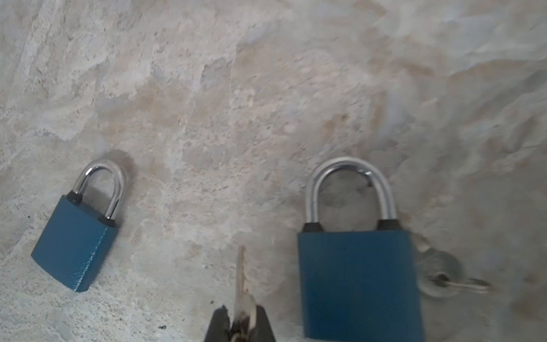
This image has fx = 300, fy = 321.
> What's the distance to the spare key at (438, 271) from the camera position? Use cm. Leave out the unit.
14.1
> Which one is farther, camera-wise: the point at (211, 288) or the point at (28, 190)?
point at (28, 190)
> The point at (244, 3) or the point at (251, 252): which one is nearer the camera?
point at (251, 252)
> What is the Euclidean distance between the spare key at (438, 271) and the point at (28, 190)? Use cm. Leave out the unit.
22.5
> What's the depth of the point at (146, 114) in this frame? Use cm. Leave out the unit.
17.1
